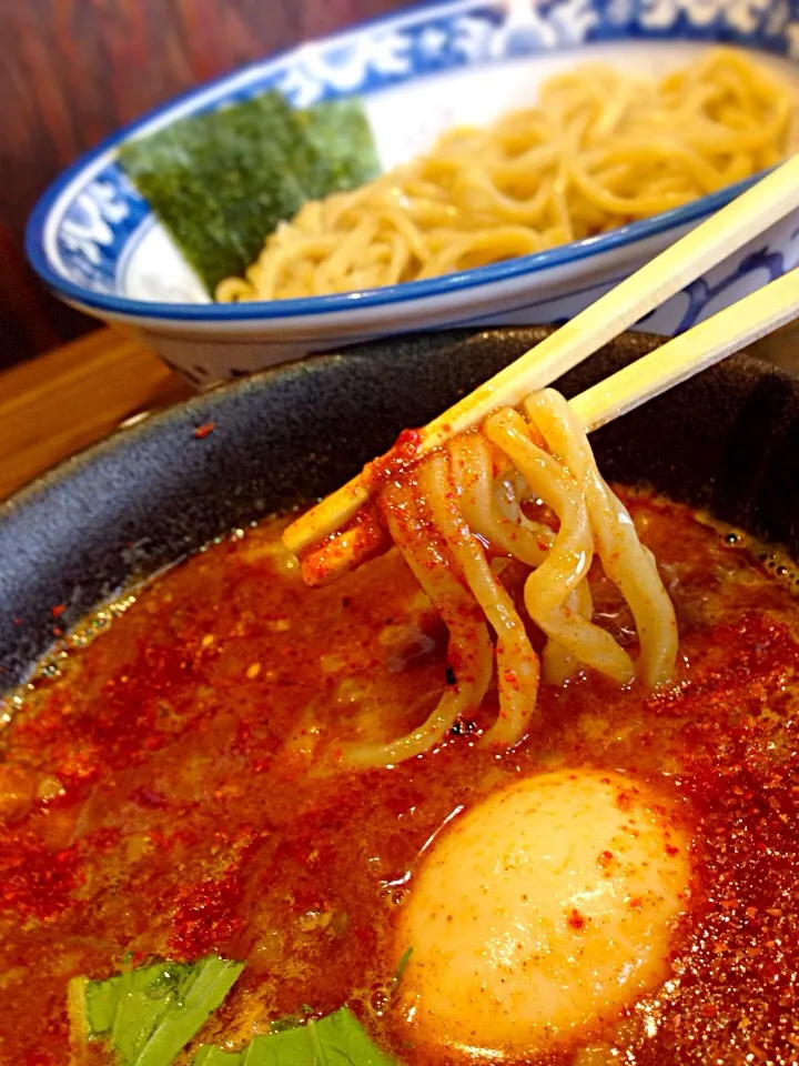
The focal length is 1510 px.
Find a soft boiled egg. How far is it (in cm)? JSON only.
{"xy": [543, 914], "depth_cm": 22.8}
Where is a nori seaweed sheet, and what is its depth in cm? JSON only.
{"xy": [245, 173], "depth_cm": 42.1}
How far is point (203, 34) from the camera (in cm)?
52.4
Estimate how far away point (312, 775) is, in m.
0.261
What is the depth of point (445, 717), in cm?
25.9
